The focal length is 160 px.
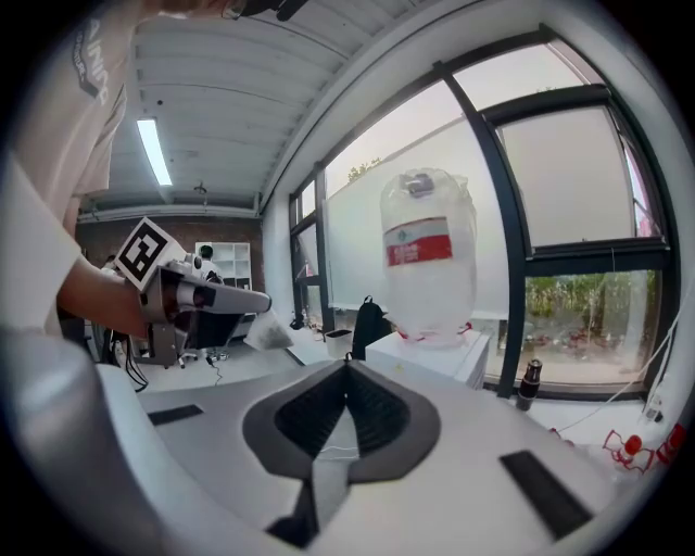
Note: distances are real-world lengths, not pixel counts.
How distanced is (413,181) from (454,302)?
31.4cm

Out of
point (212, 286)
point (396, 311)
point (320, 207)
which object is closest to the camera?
point (212, 286)

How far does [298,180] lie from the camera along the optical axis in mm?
2260

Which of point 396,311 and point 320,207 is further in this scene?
point 320,207

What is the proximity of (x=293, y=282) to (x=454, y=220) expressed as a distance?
2567 millimetres

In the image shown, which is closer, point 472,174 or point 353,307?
point 472,174

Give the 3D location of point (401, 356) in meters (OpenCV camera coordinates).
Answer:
(0.133, 0.199, 0.386)

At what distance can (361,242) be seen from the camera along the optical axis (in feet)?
4.88

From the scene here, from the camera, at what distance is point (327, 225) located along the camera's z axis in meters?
1.89

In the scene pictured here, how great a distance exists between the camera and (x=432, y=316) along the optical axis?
36.3 cm

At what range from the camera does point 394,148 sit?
43.84 inches

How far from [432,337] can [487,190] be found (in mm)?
889

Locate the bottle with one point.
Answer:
(426, 254)

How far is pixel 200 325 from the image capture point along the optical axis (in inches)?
6.63

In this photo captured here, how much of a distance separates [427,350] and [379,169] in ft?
4.64

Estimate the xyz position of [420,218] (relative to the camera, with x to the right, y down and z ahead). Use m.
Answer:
(0.167, -0.141, 0.353)

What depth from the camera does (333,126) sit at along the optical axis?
1.32 m

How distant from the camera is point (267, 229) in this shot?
112.46 inches
